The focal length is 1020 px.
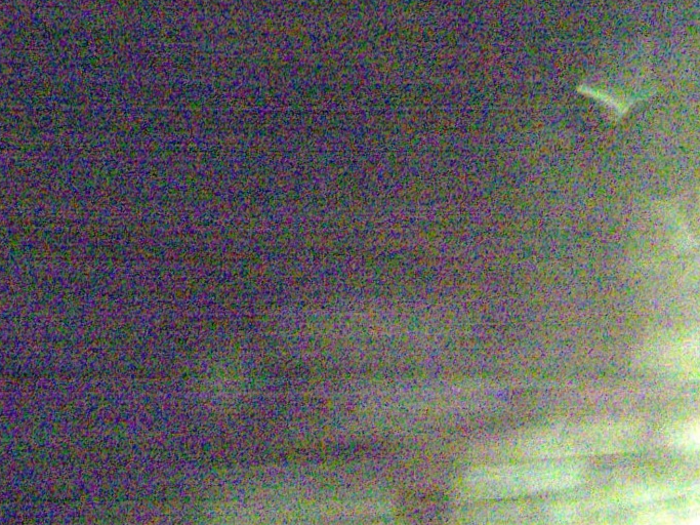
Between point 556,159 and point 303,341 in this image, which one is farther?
point 556,159

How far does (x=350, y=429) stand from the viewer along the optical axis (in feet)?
13.2

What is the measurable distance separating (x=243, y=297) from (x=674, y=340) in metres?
3.02

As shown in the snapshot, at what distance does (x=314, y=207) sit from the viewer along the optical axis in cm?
428

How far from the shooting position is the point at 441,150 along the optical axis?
4945 mm

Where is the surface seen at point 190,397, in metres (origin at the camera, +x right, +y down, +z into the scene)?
(-0.57, 0.47, 3.59)

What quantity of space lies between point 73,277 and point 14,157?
0.42m

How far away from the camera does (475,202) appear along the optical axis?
4.99 m

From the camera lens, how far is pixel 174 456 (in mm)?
3443

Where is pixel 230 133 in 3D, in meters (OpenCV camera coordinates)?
(-0.48, -0.48, 4.07)

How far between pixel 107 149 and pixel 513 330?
2.22 m

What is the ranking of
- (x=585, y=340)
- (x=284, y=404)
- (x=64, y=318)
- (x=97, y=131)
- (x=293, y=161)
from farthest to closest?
(x=585, y=340)
(x=293, y=161)
(x=284, y=404)
(x=97, y=131)
(x=64, y=318)

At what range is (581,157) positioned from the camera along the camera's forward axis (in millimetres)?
5997

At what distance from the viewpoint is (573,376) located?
534cm

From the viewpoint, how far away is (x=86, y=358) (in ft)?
11.3

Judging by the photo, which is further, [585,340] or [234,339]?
[585,340]

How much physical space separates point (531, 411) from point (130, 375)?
2.28 metres

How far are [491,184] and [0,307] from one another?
2.72 metres

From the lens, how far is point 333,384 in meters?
3.99

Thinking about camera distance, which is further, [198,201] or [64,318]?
[198,201]

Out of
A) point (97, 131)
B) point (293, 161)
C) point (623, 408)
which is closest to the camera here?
point (97, 131)

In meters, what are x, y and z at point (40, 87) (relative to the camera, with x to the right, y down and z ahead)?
(-1.05, -0.57, 3.49)

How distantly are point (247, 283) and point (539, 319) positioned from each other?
1.78 meters
